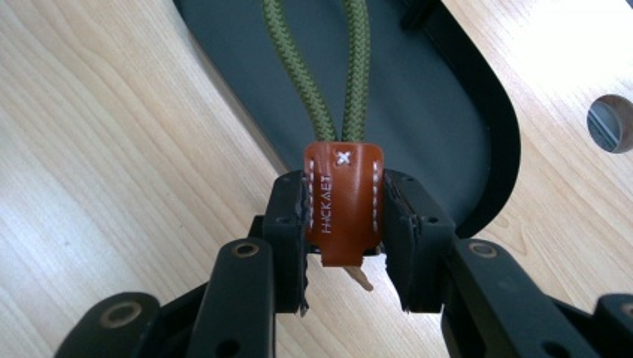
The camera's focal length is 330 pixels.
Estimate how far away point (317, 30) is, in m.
0.24
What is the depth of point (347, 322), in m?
0.23
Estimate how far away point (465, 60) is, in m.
0.23
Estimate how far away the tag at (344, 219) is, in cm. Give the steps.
Real span ≈ 3.1 cm
Edge pixels: (344, 142), (344, 266)
Span in pixels = 266 - 142 = 124 px
Depth = focal length × real span / span in pixels = 330 × 3.1 / 124 = 8.2 cm
